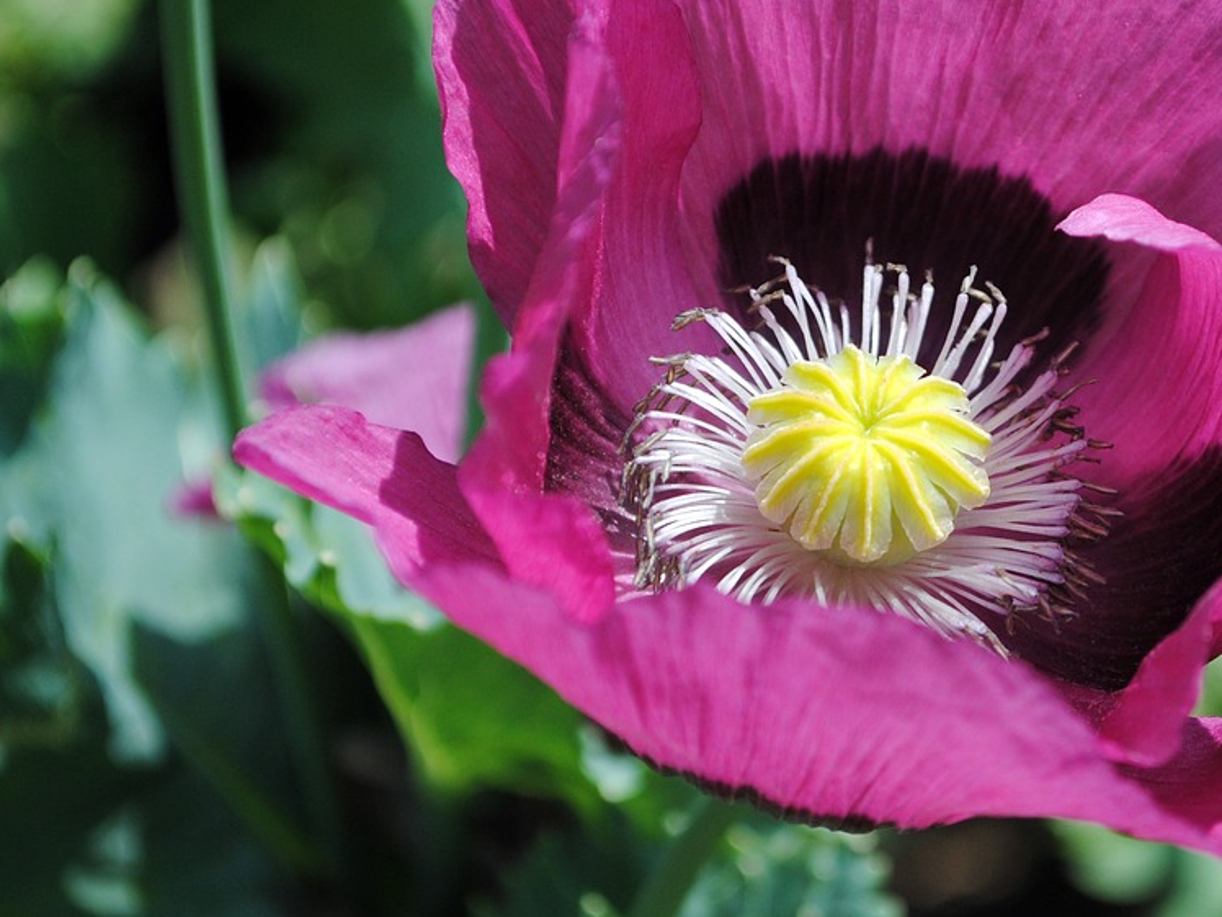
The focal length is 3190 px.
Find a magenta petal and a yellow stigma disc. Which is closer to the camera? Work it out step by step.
Magenta petal: pixel (783, 675), depth ≈ 21.4 cm
Yellow stigma disc: pixel (865, 455), depth ≈ 26.2 cm
Compare the depths: 21.4 < 26.2
Closer to the camera: magenta petal
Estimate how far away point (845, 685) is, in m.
0.214
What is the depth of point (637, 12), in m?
0.244
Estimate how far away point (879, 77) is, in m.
0.262
